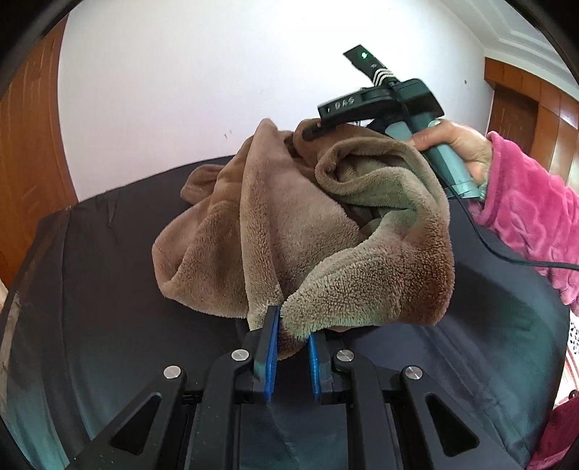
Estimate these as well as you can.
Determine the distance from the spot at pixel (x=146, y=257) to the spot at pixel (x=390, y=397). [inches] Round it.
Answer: 19 in
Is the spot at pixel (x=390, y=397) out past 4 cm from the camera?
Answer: Yes
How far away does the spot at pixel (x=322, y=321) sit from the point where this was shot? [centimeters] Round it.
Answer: 10 cm
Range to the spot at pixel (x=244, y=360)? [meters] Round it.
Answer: 0.08 m
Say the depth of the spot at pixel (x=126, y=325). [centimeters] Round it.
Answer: 29 cm
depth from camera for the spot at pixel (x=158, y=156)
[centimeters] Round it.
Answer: 129 cm
